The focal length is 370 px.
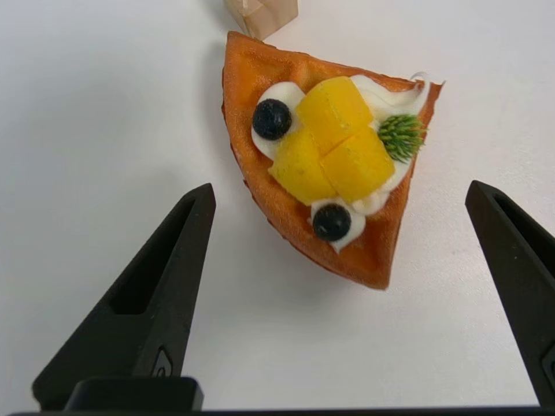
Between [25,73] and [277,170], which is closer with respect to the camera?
[277,170]

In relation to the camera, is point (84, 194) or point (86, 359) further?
point (84, 194)

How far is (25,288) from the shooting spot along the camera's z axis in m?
0.182

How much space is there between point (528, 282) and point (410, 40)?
0.126 m

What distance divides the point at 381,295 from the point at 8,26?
8.23 inches

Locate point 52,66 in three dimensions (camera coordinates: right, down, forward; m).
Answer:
(-0.101, -0.064, 0.181)

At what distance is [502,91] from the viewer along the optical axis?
160 mm

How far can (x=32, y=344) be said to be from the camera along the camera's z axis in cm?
18.1

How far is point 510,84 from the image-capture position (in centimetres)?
16.0

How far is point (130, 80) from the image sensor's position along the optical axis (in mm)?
177

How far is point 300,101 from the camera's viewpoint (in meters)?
0.122

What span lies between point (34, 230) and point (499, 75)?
22.4cm

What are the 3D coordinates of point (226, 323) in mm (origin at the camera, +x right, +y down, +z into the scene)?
(-23, 53, 173)

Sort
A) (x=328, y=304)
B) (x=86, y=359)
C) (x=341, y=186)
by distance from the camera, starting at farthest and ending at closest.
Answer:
(x=328, y=304) > (x=341, y=186) > (x=86, y=359)

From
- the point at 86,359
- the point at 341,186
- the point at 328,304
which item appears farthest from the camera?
the point at 328,304

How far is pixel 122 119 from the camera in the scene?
178 mm

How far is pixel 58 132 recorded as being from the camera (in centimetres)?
18.0

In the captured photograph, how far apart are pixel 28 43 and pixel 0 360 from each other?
14.5 centimetres

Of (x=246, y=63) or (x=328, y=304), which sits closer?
(x=246, y=63)

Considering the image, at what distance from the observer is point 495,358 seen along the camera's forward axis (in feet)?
0.525

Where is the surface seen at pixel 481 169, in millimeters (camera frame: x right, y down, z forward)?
(93, -18, 161)

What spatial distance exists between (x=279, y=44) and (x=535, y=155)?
0.127m

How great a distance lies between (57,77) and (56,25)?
23mm
